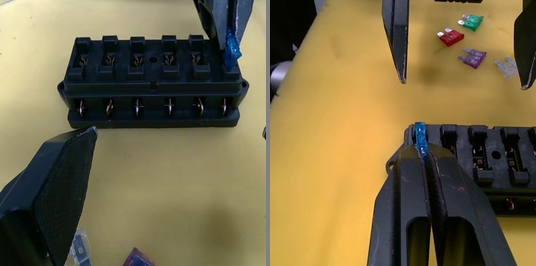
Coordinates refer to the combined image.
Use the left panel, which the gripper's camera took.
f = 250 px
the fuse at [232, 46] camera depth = 121 millimetres
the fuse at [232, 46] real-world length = 18 millimetres
